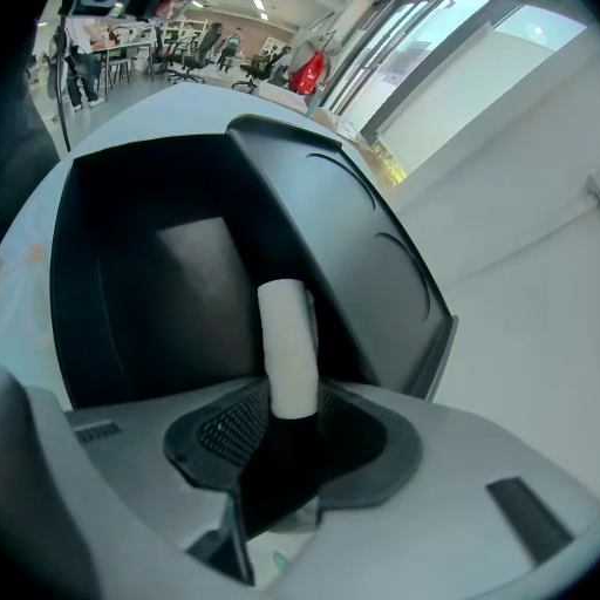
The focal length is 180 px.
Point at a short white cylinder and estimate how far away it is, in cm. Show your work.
Position in the image: (287, 341)
Opposite edges: (264, 352), (314, 346)
Span in pixels = √((314 - 264)² + (352 - 346)²) = 50 px
True span ≈ 2.9 cm
Distance = focal length · true span / span in pixels = 180 · 2.9 / 50 = 10.4 cm
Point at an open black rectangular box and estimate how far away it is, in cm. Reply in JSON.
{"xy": [133, 271], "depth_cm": 9.8}
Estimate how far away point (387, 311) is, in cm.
11.0
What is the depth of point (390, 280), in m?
0.125
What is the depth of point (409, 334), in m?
0.112
